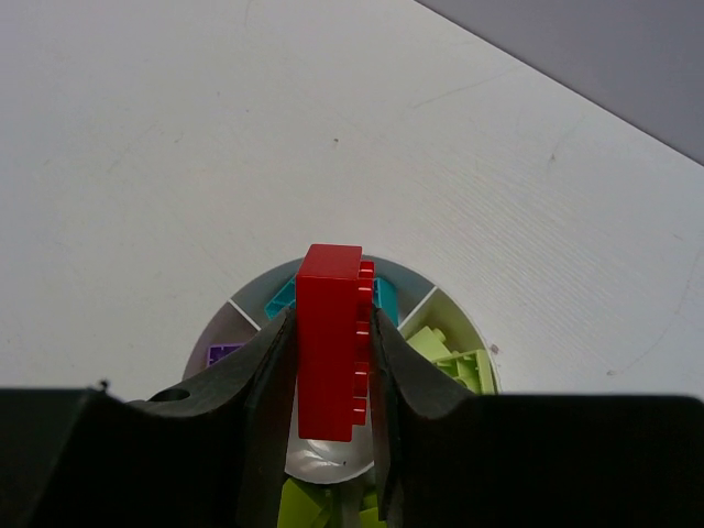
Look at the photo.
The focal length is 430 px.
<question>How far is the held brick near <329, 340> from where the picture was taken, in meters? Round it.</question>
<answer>0.14 m.</answer>
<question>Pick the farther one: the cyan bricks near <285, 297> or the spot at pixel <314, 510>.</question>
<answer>The cyan bricks near <285, 297>.</answer>
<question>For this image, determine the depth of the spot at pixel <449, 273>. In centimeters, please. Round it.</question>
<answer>31 cm.</answer>
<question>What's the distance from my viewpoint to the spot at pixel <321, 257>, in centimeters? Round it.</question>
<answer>15 cm.</answer>
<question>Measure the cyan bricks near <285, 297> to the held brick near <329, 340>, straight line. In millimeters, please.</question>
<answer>103 mm.</answer>
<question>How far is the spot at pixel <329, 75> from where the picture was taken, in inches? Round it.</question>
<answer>15 in.</answer>
